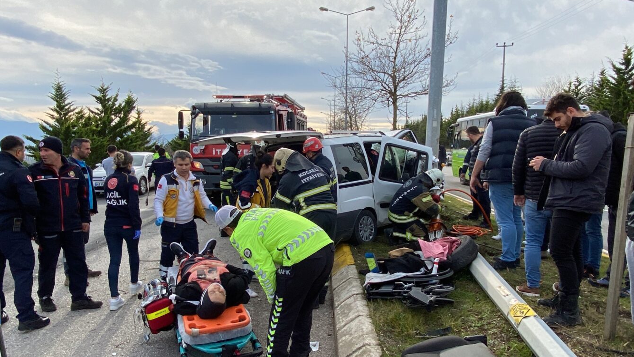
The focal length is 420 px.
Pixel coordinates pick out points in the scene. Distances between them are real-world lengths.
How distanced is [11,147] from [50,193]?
1.96ft

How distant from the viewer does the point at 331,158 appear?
6.20 m

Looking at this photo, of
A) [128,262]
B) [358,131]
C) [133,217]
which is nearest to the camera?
[133,217]

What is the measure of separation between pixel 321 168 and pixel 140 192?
526 inches

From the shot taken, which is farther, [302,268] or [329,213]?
[329,213]

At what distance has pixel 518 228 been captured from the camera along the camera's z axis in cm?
558

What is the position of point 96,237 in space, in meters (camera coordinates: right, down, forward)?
(-4.52, 1.22, 8.53)

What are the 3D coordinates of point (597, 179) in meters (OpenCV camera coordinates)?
(2.44, 0.01, 3.64)

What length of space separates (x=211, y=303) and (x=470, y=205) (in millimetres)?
10375

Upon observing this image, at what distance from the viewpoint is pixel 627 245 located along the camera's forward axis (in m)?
2.69

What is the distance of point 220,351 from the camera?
3299mm

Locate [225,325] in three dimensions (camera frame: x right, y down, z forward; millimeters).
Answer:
(-745, 1199, 3335)

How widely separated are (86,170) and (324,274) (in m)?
4.57

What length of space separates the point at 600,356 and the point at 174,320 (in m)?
3.53

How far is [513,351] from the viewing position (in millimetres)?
3246

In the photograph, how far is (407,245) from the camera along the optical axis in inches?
259

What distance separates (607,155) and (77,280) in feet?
18.6

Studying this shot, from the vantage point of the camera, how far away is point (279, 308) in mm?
3166

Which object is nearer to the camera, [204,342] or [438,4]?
[204,342]

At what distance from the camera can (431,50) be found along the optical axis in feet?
30.1

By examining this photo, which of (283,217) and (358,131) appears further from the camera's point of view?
(358,131)

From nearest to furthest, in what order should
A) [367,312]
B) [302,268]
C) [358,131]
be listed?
[302,268] → [367,312] → [358,131]

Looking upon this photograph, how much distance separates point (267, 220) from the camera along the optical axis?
3186mm
